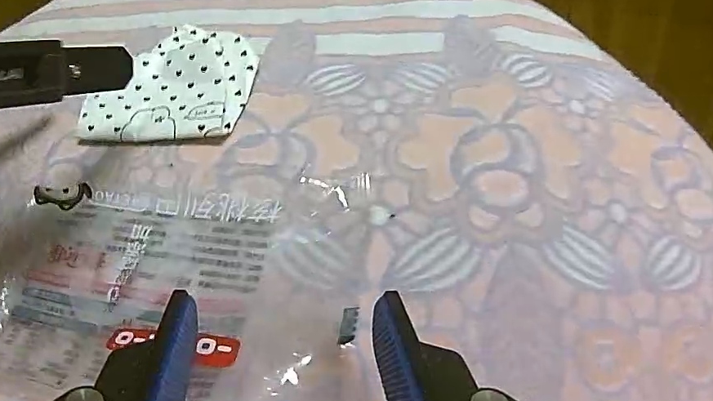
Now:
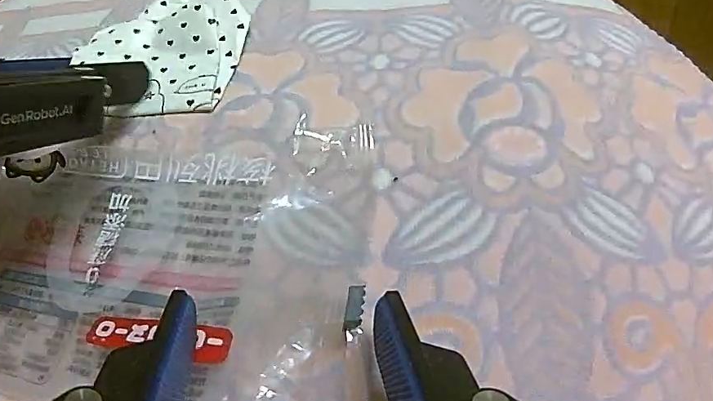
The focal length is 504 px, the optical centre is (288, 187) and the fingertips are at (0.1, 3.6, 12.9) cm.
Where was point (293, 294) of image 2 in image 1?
[298, 314]
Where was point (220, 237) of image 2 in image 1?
[230, 267]
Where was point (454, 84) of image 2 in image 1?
[447, 129]
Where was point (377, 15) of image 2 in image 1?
[378, 61]
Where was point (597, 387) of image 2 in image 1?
out of view
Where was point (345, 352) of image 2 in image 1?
[344, 363]
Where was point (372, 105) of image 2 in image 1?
[372, 147]
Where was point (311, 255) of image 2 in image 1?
[315, 280]
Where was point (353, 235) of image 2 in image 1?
[352, 265]
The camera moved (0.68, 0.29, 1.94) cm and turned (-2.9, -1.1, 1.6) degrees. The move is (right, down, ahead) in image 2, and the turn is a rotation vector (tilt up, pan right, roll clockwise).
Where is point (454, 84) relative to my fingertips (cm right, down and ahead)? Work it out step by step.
Match in image 1: (447, 129)
Lens distortion: too large to triangulate
Estimated depth: about 19.4 cm
Right of the camera: about 6.8 cm
Down from the camera: about -4.2 cm
From the fingertips = (right, down, depth) - fingertips = (6.8, -4.2, 19.4) - (0.1, 3.6, 12.9) = (6.7, -7.8, 6.5) cm
Between the fingers? no
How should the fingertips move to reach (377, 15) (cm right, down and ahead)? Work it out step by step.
Match in image 1: (378, 61)
Lens distortion: too large to triangulate
Estimated depth: about 23.6 cm
Right of the camera: about 4.4 cm
Down from the camera: about -8.5 cm
From the fingertips = (right, down, depth) - fingertips = (4.4, -8.5, 23.6) - (0.1, 3.6, 12.9) = (4.3, -12.1, 10.7) cm
Between the fingers? no
